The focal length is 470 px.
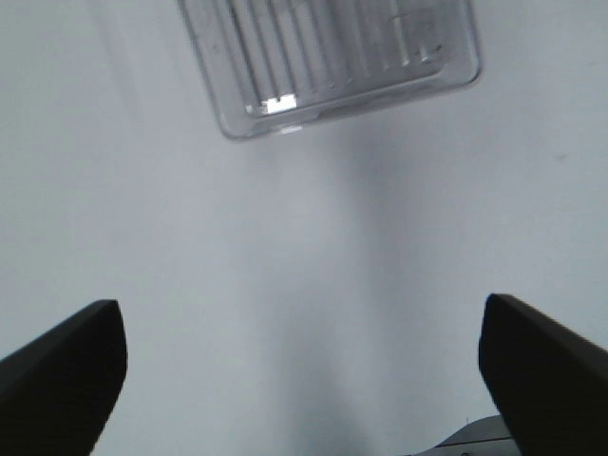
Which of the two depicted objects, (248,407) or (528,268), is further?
(248,407)

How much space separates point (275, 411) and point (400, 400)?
3.46 inches

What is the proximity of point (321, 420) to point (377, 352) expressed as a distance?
66 millimetres

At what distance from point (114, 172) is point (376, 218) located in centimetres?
16.9

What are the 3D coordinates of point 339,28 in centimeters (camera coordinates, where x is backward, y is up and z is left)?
(-26.8, 10.2, -2.1)

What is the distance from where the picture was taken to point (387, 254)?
0.30 metres

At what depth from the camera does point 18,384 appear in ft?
0.26

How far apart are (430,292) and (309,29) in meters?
0.18

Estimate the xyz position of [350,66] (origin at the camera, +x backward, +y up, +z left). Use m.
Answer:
(-0.273, 0.082, -0.028)

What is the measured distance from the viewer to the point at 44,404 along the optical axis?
8.5 cm

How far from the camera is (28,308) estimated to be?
1.076 ft

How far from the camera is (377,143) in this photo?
28.4cm

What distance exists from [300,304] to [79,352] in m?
0.22

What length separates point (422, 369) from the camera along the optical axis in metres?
0.32

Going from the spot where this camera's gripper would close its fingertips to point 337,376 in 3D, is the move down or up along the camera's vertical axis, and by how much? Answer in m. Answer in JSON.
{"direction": "down", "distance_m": 0.086}

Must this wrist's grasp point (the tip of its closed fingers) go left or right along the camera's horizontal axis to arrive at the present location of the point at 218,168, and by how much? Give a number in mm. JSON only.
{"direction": "left", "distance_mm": 53}

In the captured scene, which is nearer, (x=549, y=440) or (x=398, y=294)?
(x=549, y=440)

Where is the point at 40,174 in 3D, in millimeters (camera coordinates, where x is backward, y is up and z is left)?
(-302, 21, 167)

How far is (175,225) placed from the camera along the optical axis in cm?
30.6

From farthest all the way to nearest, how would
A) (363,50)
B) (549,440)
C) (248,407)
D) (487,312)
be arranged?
(248,407) → (363,50) → (487,312) → (549,440)

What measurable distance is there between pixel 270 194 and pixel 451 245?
0.12 metres

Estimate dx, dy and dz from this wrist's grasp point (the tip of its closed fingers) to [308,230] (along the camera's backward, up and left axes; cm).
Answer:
(-18.0, 1.7, -0.4)

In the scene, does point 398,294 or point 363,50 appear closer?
point 363,50

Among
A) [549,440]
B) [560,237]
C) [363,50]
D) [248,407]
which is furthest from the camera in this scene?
[248,407]

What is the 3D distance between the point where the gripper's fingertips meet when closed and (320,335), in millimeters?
206

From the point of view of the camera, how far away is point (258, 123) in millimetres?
285

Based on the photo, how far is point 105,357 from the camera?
10.9 cm
